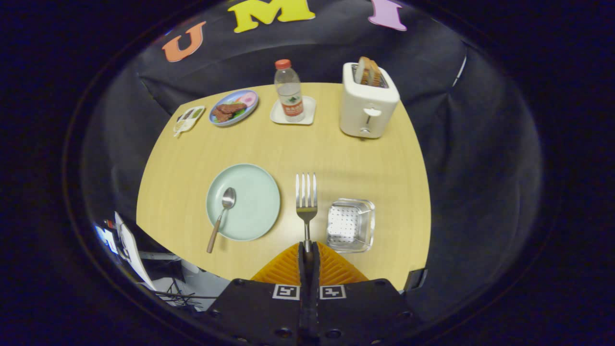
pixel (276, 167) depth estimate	39 centimeters
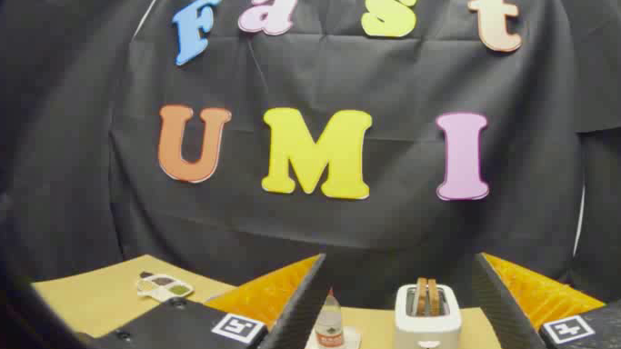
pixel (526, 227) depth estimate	67 centimeters
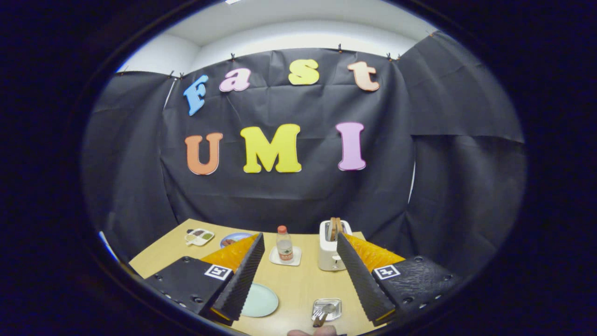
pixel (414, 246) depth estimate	55 centimeters
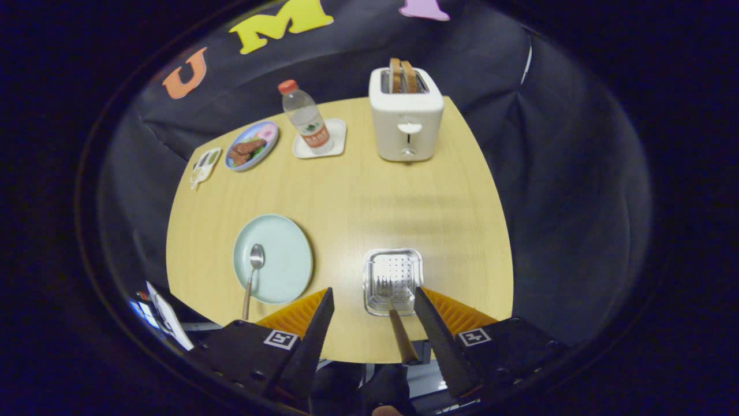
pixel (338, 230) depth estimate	35 centimeters
